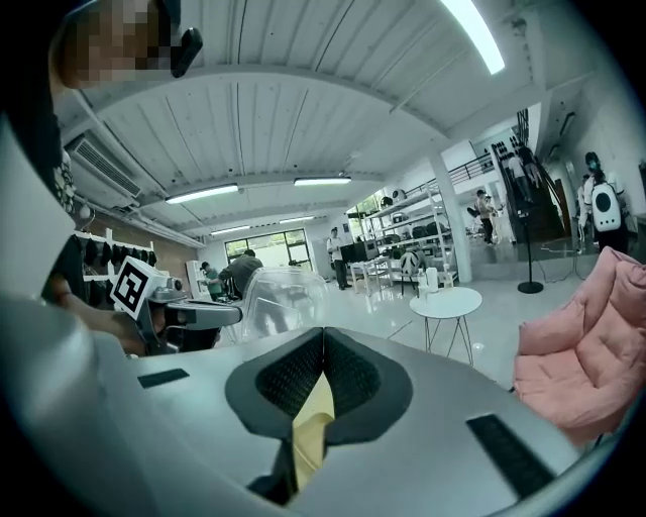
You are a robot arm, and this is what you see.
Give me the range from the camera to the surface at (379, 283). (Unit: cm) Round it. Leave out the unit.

372

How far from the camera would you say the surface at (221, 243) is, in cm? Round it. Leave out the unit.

468

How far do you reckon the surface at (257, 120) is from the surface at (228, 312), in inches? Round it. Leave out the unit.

89

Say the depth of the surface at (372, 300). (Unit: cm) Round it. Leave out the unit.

298

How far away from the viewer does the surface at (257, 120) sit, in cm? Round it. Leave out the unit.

145

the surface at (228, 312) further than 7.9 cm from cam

Yes

